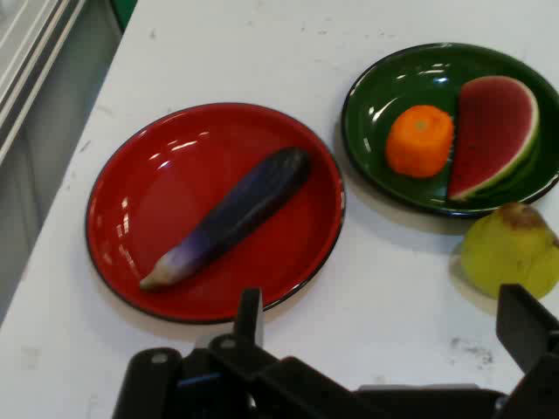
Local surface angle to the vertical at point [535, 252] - 39°
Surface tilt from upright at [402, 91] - 75°
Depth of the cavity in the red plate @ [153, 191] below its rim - 3.2cm
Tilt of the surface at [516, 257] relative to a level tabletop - 62°
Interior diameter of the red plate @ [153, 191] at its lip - 22.9cm
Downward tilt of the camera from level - 57°
